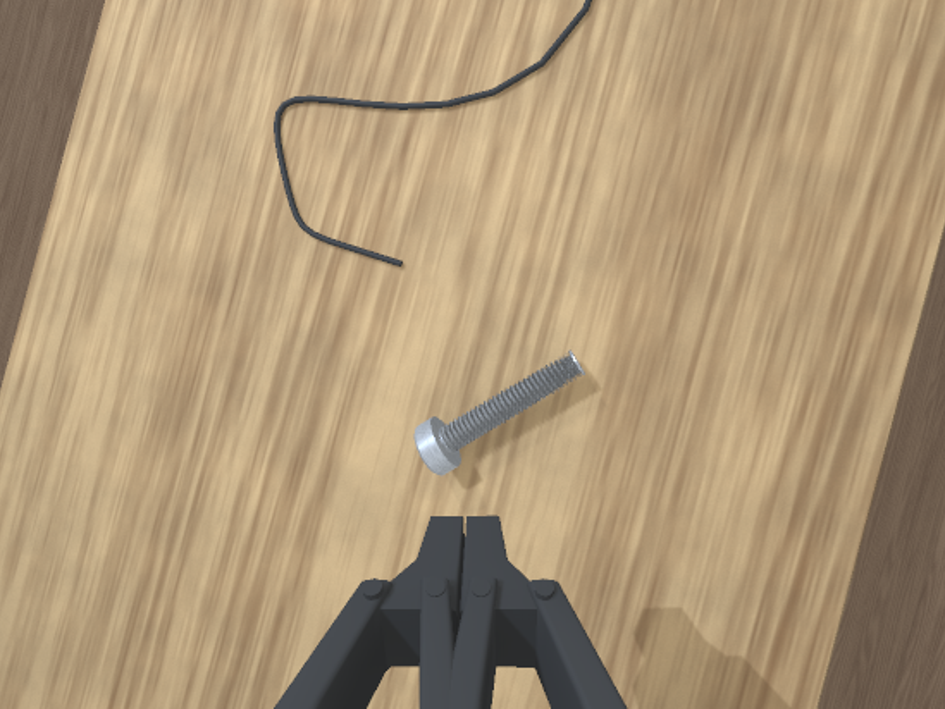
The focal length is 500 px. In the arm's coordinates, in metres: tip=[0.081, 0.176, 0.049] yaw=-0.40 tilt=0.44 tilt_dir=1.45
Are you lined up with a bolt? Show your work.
Bolt: pixel (486, 417)
Where the gripper would land: (514, 431)
Offset right in the image ≈ -0.013 m
Offset up in the image ≈ 0.012 m
Image right, in the arm's axes = (cos(yaw), sin(yaw)) = (cos(-0.40), sin(-0.40)) = (0.921, -0.389)
Image up, in the arm's axes = (-sin(yaw), cos(yaw)) = (0.389, 0.921)
Move = offset right * image right + offset up * image up = -0.013 * (0.921, -0.389) + 0.012 * (0.389, 0.921) = (-0.007, 0.016) m
Goal = tip + move = (0.081, 0.176) + (-0.007, 0.016) = (0.074, 0.192) m
Distance to move = sqrt((-0.007)^2 + 0.016^2) = 0.017 m
Lined up (within 0.02 m)? 0.017 < 0.02, so yes
